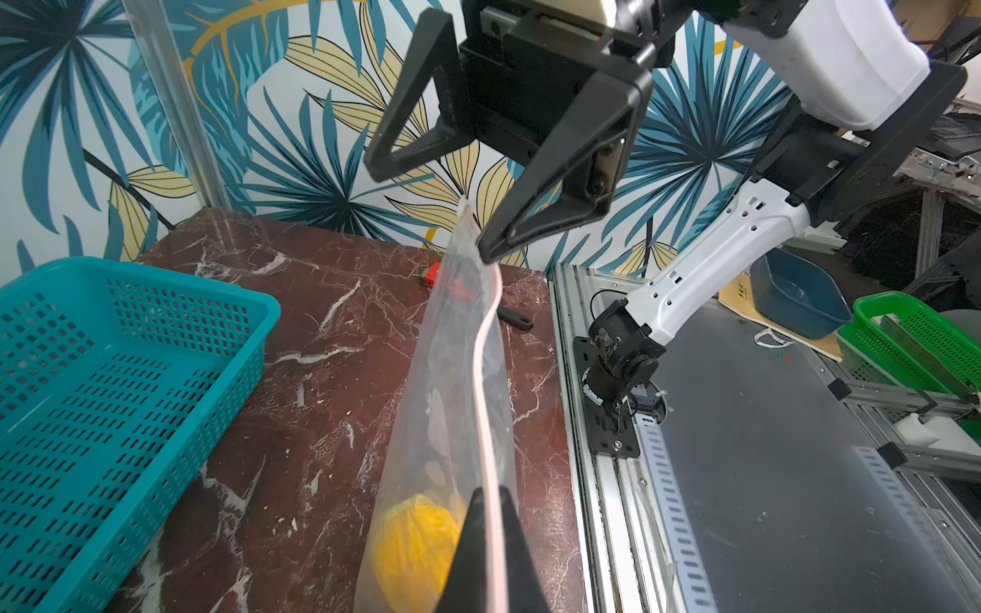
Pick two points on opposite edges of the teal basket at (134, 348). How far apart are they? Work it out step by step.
Actual span ≈ 29.2 cm
Opposite edges: (139, 265), (139, 556)
Apparent span = 556 − 265 = 291 px
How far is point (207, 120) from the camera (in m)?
0.63
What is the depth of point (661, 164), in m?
0.64
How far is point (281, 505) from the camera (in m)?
0.36
